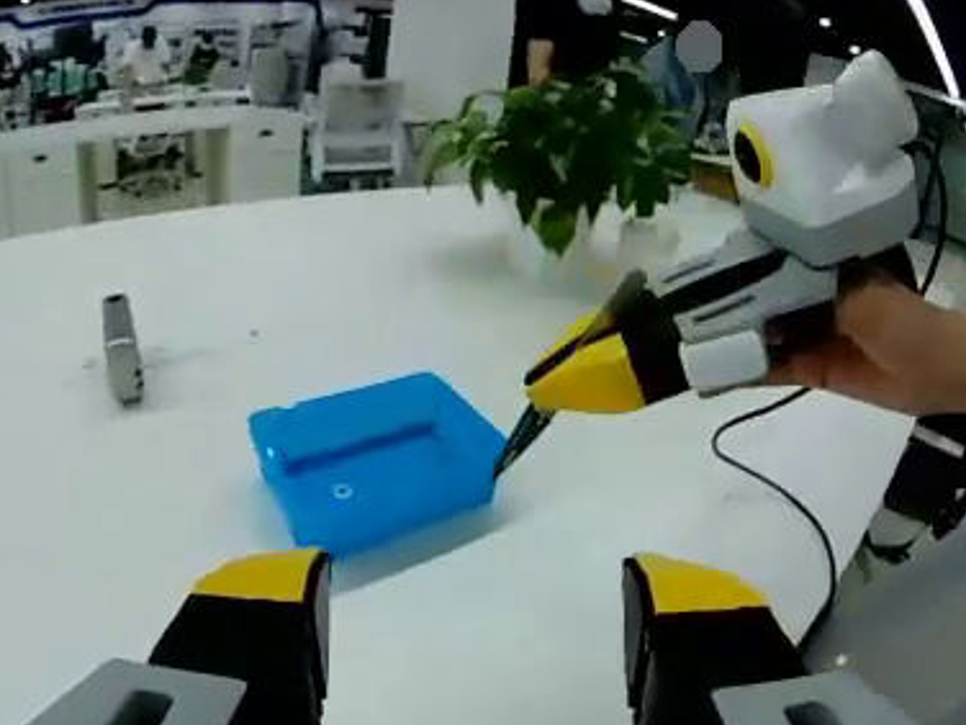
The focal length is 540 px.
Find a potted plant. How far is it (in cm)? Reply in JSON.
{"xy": [569, 150], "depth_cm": 68.0}
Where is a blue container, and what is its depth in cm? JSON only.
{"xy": [363, 466], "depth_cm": 41.4}
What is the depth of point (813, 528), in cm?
37.8
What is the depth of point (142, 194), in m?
3.738
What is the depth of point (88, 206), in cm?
227.0
